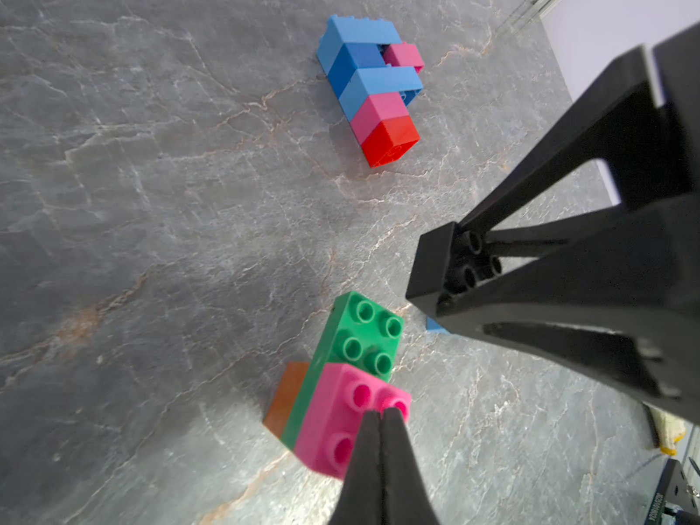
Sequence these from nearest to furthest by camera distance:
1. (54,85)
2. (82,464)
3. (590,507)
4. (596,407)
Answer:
1. (82,464)
2. (54,85)
3. (590,507)
4. (596,407)

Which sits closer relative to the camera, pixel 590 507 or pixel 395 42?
pixel 395 42

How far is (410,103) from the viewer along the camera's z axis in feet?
0.92

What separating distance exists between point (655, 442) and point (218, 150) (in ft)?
1.90

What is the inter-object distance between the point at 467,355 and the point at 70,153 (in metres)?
0.27

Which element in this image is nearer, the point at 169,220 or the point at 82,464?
the point at 82,464

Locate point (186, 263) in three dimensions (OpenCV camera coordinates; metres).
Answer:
(-0.085, 0.000, 0.162)

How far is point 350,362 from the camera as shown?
0.12m

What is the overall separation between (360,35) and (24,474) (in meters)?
0.28

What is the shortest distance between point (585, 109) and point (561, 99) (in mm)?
548

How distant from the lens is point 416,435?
0.20m

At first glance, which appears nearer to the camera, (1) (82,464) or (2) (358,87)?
(1) (82,464)

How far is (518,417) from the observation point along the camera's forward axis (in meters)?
0.25

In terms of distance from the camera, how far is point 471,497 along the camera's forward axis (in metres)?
0.21

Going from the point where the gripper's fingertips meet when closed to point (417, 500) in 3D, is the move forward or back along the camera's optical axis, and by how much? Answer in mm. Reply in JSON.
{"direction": "back", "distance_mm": 36}

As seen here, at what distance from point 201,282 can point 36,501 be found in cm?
9.3

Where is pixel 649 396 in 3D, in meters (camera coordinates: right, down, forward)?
(0.066, 0.028, 0.060)

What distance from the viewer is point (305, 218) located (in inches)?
7.84

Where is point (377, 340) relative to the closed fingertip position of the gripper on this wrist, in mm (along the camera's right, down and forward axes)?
(4, -18, 33)

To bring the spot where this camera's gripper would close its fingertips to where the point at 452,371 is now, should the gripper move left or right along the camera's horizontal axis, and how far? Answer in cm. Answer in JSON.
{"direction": "right", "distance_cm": 7.2}

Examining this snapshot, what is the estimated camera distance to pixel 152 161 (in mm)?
165

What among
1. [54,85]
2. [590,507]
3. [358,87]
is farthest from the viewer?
[590,507]

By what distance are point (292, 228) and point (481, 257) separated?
12.0 cm

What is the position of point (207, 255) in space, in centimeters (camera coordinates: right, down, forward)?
(-7.6, -0.4, 16.7)

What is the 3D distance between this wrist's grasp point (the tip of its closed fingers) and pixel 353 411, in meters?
0.008

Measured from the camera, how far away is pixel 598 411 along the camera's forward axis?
1.010 feet

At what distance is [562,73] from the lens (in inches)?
20.76
